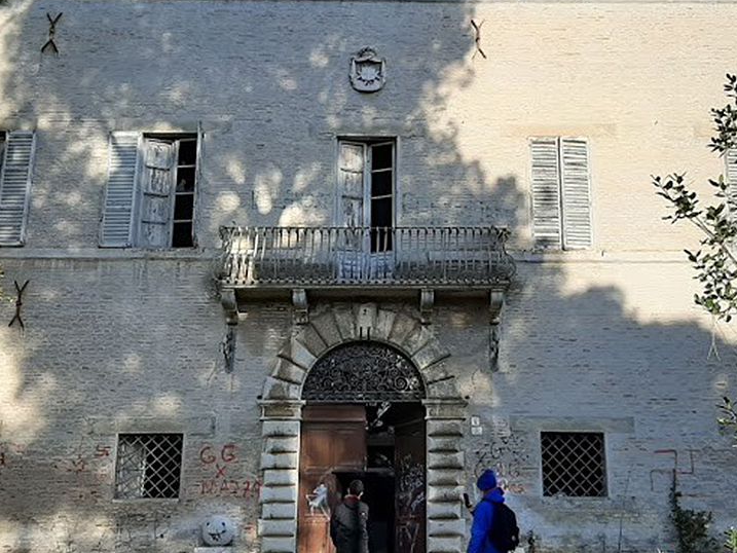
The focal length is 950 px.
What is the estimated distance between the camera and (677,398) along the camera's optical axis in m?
13.4

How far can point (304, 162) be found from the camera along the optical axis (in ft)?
47.2

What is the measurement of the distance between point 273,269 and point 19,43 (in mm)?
5718

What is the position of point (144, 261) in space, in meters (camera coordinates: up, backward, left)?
(0.22, -14.01, 3.27)

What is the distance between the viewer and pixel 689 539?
41.5 feet

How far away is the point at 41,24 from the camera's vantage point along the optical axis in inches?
595

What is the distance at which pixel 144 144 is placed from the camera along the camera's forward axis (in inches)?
577

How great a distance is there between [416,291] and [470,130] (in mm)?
2847

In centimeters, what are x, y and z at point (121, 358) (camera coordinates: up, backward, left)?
(-115, -1369, 350)

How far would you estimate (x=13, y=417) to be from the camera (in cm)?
1348

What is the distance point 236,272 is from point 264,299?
607 mm

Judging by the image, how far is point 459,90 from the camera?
1467cm

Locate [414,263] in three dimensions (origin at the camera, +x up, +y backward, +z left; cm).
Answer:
(19, -1361, -67)

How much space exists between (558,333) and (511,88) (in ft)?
12.8

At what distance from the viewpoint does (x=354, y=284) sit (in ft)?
43.6

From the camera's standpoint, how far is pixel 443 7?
49.4 feet

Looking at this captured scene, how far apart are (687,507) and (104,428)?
26.5 feet

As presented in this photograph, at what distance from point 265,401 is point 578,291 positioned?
15.5 feet
